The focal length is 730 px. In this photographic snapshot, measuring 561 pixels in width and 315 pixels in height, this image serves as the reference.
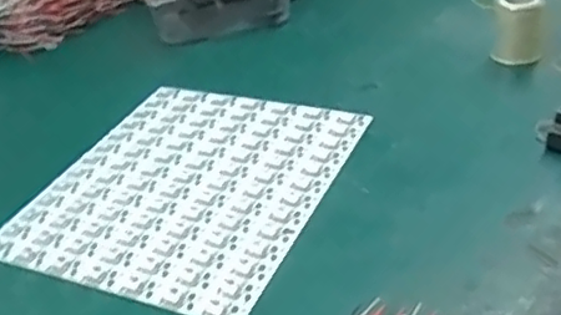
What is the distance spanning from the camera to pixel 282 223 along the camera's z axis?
585mm

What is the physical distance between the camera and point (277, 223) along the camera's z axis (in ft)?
1.919

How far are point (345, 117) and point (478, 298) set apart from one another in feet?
0.843

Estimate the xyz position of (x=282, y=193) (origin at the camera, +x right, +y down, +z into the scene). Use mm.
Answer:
(2, 31, 618)

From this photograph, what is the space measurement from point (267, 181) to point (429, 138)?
15.5 centimetres

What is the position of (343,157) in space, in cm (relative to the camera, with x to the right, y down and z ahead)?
(5.7, 0.0, 66.4)

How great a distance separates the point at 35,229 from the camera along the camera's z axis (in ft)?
1.995

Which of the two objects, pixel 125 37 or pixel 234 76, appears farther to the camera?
pixel 125 37

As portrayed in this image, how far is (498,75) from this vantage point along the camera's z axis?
0.754m

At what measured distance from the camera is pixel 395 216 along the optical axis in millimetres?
591

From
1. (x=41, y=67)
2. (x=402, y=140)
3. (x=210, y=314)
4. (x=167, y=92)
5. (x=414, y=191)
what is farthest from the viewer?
(x=41, y=67)

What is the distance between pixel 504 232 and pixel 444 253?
0.163ft

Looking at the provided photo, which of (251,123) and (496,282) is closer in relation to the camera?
(496,282)

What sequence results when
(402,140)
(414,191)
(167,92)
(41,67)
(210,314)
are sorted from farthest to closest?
(41,67)
(167,92)
(402,140)
(414,191)
(210,314)

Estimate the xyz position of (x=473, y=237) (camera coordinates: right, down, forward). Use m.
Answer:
(0.144, 0.060, 0.551)

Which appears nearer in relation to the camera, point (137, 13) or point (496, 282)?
point (496, 282)

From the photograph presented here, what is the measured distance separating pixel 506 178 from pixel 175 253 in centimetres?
27.5

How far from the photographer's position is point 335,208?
608 mm

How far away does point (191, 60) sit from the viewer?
2.878ft

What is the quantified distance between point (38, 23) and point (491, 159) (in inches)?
24.00

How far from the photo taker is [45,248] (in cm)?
58.5

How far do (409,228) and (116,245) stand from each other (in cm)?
23.3

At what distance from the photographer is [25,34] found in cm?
93.5
